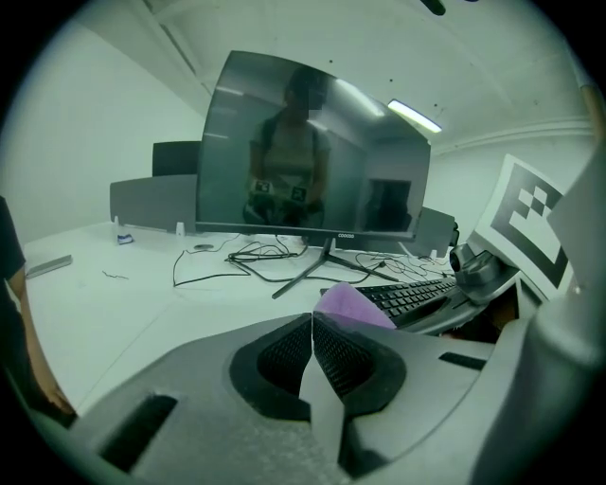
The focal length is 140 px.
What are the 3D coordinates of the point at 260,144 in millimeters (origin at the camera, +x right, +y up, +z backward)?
(-81, 165, -209)

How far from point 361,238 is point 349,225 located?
48 millimetres

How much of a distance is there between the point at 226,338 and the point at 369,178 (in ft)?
1.196

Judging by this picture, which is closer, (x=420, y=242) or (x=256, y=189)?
(x=256, y=189)

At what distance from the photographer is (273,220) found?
10.14 inches

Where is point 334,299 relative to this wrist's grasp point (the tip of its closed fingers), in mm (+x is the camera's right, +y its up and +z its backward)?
(14, 4, -6)

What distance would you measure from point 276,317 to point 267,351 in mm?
153

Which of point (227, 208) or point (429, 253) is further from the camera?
point (429, 253)

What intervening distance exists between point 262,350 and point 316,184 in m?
0.268

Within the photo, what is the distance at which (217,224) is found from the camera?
0.730 feet

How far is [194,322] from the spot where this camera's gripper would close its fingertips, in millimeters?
178

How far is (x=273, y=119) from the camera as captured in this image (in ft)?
0.655

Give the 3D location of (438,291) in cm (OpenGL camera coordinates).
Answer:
(30.0, -11.4, -25.3)

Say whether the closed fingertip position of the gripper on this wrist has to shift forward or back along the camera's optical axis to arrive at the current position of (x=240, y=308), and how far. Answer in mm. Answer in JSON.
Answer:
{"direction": "forward", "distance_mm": 89}

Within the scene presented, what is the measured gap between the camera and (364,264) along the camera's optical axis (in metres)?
0.442

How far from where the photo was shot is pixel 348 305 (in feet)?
0.379

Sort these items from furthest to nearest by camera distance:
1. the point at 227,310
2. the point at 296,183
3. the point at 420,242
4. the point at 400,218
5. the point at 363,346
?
the point at 420,242 > the point at 400,218 > the point at 296,183 > the point at 227,310 > the point at 363,346

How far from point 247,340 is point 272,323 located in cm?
2.4

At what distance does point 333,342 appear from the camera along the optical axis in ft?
0.247

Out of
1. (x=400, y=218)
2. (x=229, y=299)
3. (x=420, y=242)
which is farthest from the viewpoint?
(x=420, y=242)

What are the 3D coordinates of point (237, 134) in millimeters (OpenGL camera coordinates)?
(-118, 177, -190)

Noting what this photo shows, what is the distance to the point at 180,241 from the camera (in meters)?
0.421

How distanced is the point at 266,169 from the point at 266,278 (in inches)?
8.36

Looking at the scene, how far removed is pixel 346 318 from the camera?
9.6cm

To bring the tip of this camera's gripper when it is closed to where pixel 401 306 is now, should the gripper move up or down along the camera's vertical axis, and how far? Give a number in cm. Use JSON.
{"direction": "down", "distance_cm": 5.7}

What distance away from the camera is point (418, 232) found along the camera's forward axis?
567 mm

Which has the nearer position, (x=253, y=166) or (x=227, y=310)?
(x=227, y=310)
